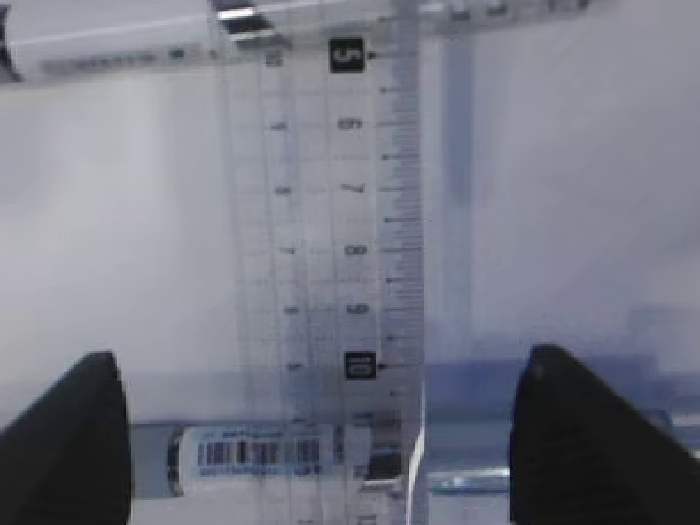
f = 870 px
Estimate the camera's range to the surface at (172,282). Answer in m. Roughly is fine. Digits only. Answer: 0.15
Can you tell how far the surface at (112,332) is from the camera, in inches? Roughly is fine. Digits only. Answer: 6
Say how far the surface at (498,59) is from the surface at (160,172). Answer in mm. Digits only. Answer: 57
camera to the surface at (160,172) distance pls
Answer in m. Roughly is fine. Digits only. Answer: 0.14
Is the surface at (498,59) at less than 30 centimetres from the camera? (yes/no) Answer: Yes
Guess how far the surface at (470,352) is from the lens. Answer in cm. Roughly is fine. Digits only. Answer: 15
